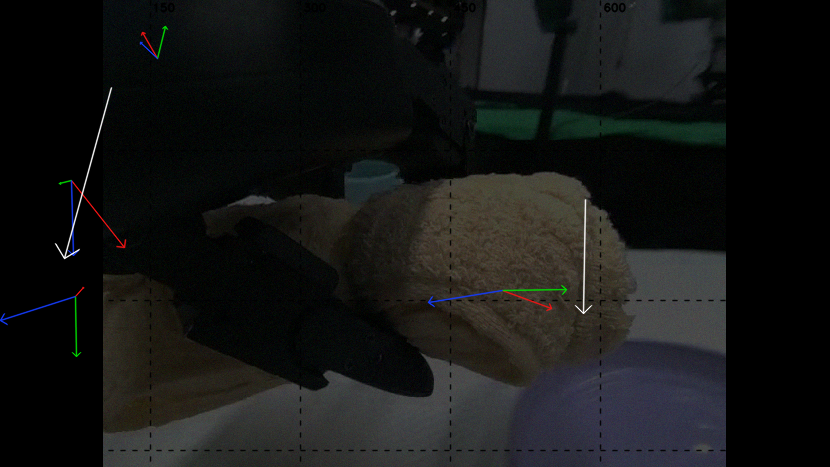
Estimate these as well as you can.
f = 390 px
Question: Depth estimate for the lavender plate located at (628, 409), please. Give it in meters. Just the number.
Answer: 0.215

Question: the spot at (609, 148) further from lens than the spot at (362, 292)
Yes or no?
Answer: Yes

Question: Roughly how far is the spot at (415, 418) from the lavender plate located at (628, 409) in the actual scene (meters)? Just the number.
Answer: 0.121

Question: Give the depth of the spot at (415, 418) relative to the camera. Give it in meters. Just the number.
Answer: 0.212

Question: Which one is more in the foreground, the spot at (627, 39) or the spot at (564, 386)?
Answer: spot at (564, 386)

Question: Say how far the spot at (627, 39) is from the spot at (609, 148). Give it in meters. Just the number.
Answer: 1.268

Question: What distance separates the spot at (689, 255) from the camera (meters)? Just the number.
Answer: 0.428

